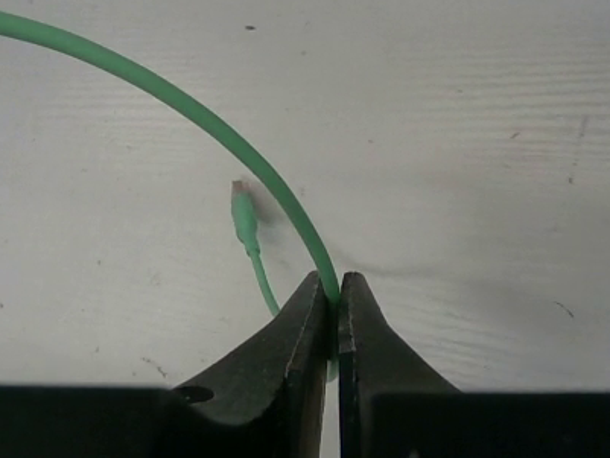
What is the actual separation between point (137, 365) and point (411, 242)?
14.9cm

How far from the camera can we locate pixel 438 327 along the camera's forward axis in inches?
9.00

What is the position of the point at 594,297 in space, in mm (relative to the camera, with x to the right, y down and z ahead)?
(103, 24, 203)

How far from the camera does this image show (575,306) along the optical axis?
20.6cm

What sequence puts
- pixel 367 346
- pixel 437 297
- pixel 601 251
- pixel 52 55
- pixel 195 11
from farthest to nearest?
pixel 52 55 → pixel 195 11 → pixel 437 297 → pixel 601 251 → pixel 367 346

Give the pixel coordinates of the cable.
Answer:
(101, 52)

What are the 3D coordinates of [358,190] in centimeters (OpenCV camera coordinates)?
(2.2, -1.5, 23.9)

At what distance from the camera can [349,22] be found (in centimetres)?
23.5

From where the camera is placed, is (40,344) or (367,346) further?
(40,344)

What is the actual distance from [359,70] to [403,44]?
20 millimetres

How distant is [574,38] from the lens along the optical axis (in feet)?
0.655

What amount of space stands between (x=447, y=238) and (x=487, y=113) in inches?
1.93

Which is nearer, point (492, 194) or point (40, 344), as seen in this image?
point (492, 194)

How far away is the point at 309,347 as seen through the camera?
0.322ft

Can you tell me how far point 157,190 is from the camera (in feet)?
0.921

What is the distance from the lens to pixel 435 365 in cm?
23.0

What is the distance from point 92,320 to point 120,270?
0.032 meters

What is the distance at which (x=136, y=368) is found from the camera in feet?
0.966
